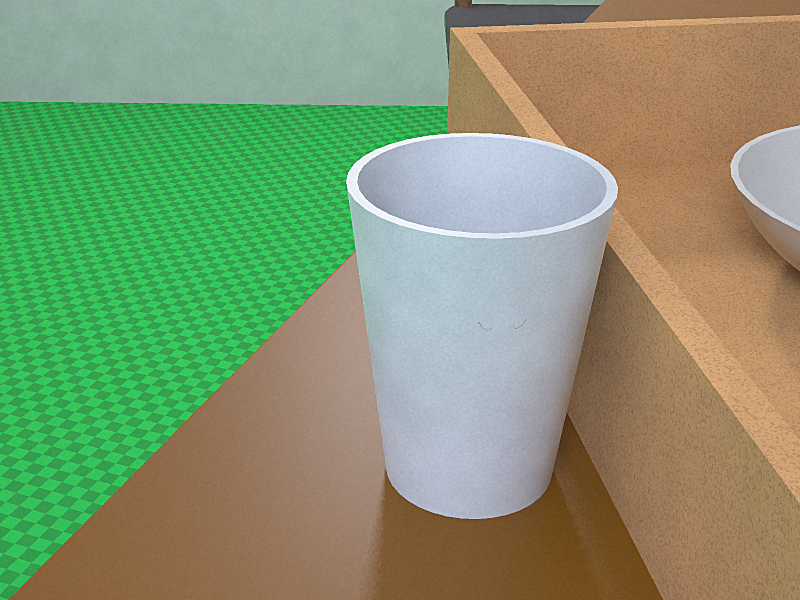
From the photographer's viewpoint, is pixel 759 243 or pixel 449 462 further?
pixel 759 243

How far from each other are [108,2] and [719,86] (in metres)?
2.390

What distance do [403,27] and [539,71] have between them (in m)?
2.266

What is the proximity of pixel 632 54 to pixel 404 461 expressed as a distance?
289mm

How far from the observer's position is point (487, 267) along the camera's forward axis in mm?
299

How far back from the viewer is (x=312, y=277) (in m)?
2.047

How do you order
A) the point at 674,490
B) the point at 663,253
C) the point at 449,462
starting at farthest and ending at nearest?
the point at 663,253 > the point at 449,462 > the point at 674,490

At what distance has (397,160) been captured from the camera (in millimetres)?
351

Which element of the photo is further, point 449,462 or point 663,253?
point 663,253

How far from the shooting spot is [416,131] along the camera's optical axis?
2.692 m

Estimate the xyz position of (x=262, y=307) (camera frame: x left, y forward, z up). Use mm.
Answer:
(229, 1951, -12)

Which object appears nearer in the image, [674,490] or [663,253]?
[674,490]

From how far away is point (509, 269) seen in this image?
30.0 centimetres

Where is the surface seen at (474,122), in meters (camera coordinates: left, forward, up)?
(-0.033, 0.512, 0.077)

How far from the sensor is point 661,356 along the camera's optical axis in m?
0.309

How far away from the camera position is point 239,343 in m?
1.847

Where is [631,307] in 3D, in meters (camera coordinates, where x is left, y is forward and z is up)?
(-0.065, 0.330, -0.002)

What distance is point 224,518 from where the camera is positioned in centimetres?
35.0

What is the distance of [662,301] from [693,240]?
0.211 metres

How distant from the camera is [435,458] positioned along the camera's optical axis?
340mm

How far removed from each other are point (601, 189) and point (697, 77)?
0.876 ft

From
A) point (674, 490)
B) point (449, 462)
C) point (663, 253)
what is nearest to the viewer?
point (674, 490)

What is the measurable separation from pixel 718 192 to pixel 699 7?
36.6 cm
